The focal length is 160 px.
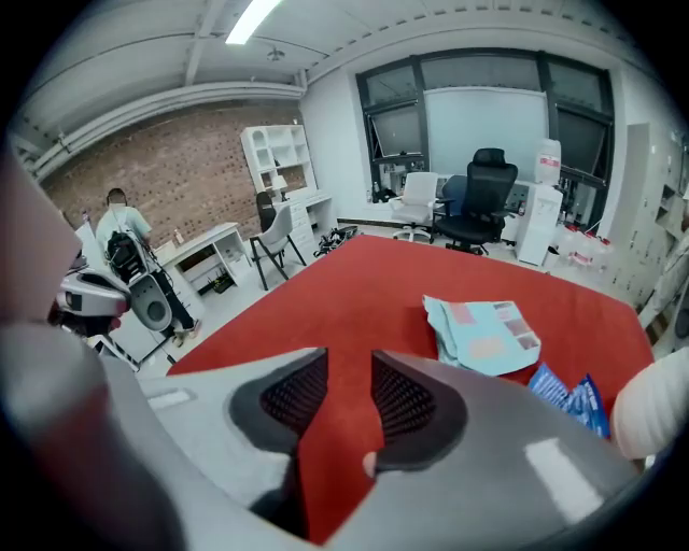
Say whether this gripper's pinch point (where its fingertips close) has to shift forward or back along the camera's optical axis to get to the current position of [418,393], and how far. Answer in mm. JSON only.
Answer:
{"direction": "back", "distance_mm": 39}

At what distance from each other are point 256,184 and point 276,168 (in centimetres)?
37.3

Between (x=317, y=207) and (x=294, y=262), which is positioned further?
(x=317, y=207)

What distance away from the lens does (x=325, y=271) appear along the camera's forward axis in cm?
36.9

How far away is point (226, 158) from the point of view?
169.0cm

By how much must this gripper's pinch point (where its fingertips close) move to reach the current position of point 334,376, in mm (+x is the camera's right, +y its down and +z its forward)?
(-11, 77, 71)

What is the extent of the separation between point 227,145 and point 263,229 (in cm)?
136.4

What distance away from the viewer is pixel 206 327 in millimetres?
1319

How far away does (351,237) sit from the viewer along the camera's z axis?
7.851 feet

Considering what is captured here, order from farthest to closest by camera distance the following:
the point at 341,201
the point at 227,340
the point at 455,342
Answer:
the point at 341,201 → the point at 227,340 → the point at 455,342

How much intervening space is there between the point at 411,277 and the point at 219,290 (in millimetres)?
2380

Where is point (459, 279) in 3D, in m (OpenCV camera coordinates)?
(0.210, 0.017, 0.276)

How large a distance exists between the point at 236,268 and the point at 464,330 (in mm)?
2335

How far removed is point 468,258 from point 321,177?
3058 mm

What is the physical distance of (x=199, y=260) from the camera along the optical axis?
1773 mm

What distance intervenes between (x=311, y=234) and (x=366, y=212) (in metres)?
1.028

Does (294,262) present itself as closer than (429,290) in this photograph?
No

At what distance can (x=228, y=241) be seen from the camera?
1.991m

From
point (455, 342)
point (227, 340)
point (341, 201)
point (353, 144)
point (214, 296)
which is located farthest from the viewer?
point (341, 201)

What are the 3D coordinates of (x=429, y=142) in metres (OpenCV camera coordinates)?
(1.127, -1.799, 1.808)

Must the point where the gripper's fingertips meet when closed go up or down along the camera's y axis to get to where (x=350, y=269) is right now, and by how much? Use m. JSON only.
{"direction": "up", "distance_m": 0.054}

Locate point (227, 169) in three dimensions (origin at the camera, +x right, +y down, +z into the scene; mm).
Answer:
(-1704, -1418, 1758)

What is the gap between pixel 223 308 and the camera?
1547 millimetres

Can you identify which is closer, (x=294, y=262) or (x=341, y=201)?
(x=294, y=262)

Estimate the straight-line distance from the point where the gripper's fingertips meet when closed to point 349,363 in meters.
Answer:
0.106

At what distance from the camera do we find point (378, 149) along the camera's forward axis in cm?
238.4

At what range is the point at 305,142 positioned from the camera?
225.0cm
